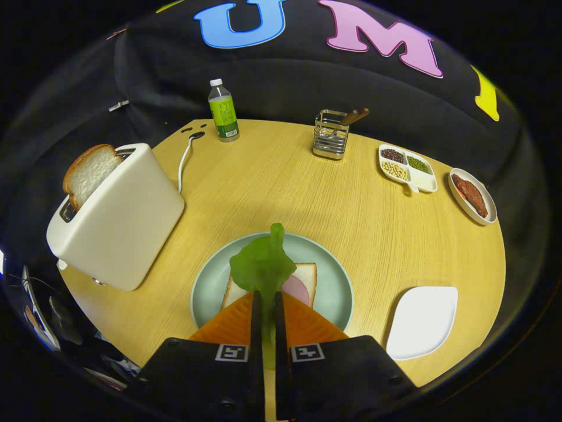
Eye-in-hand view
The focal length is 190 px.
Q1. In this picture, how far from the camera is the leafy greens at pixel x=263, y=264? Use a full sentence.
A1. The leafy greens at pixel x=263, y=264 has a depth from the camera of 6.4 inches.

Q2. I'd like the distance from the camera to the wooden-handled utensil at pixel x=353, y=118. Use a full sentence.
A2. The wooden-handled utensil at pixel x=353, y=118 has a depth from the camera of 12.0 inches.

Q3. Calculate the distance from the leafy greens at pixel x=263, y=264 to the green-labelled bottle at pixel x=223, y=111. Use a full sentence.
A3. A string stretched from the leafy greens at pixel x=263, y=264 to the green-labelled bottle at pixel x=223, y=111 would measure 17.8 inches.

Q4. Which of the pink ham slice at pixel x=294, y=288 and the green-labelled bottle at pixel x=223, y=111 is at the front, depth-wise? Use a full sentence.
A4. The nearer to the camera, of the pink ham slice at pixel x=294, y=288 and the green-labelled bottle at pixel x=223, y=111, is the pink ham slice.

Q5. Please tell me the depth of the spot at pixel x=335, y=272 as seen from the camera. Use a full sentence.
A5. The distance between the lens and the spot at pixel x=335, y=272 is 9.4 inches.

